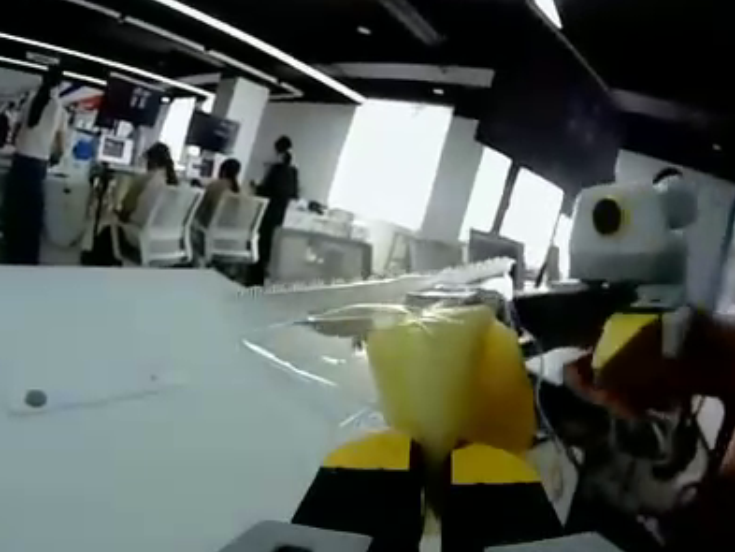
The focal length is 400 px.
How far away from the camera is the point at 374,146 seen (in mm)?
4894

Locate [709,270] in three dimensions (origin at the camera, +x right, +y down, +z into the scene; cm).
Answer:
(311.0, 2.1, 263.5)

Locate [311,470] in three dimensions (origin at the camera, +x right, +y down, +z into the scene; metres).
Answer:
(-0.080, 0.250, 0.465)

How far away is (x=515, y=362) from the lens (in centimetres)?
13.3

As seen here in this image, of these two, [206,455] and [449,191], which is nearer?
[206,455]

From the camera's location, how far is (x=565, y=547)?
0.05 m

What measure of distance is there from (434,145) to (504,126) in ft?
13.46

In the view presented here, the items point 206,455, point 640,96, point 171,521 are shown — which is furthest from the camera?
point 640,96

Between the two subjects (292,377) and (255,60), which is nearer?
(292,377)

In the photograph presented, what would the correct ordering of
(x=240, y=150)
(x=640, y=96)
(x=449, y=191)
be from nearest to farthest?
(x=640, y=96)
(x=449, y=191)
(x=240, y=150)

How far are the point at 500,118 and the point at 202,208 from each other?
8.327 feet

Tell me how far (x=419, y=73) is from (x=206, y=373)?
4023 millimetres

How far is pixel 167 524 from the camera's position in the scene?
0.986 ft

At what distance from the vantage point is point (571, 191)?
870mm

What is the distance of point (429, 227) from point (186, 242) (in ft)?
9.45

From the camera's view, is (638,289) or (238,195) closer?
(638,289)

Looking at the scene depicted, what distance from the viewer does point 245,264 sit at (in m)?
3.10

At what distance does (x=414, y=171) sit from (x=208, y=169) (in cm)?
247.0

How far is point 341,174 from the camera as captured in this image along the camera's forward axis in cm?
510.2

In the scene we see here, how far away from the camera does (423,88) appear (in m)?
4.36

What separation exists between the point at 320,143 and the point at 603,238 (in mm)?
5355

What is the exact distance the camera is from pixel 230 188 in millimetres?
2820

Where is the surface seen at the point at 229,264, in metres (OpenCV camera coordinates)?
(-1.084, -0.071, 2.960)
